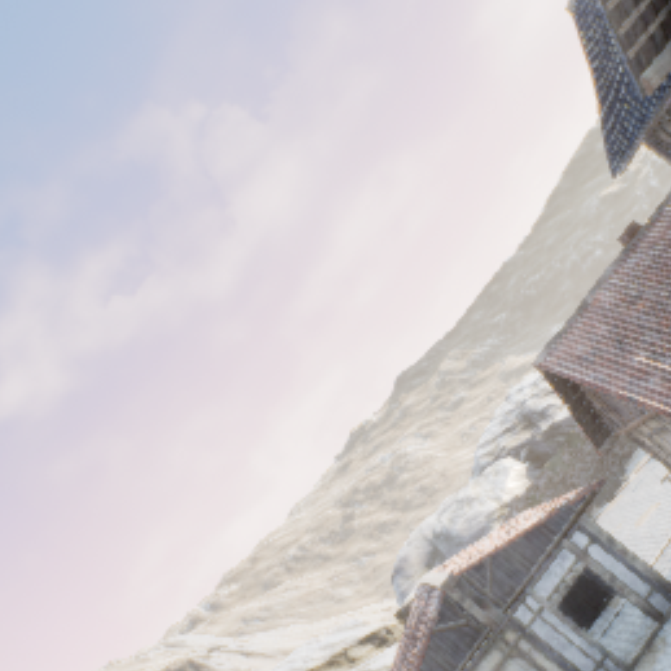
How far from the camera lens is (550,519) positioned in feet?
60.6

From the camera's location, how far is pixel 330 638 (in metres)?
36.0

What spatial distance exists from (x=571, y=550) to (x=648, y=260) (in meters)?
7.51

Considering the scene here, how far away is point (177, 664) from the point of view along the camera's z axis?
6180 cm

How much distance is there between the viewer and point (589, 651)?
57.9 ft

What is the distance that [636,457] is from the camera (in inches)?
1439

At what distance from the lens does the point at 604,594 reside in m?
23.2

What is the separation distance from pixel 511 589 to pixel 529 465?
2545 cm

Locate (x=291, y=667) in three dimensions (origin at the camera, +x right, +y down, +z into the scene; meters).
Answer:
(-1.70, 14.09, 34.35)

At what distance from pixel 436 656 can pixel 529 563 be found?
9.71 feet

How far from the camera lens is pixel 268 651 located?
61.2 metres

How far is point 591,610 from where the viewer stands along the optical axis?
23.1m

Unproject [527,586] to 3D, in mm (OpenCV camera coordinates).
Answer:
(4421, 5763, 18082)

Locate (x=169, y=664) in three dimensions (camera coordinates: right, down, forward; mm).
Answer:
(-12220, 25173, 62838)

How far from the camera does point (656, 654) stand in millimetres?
16816
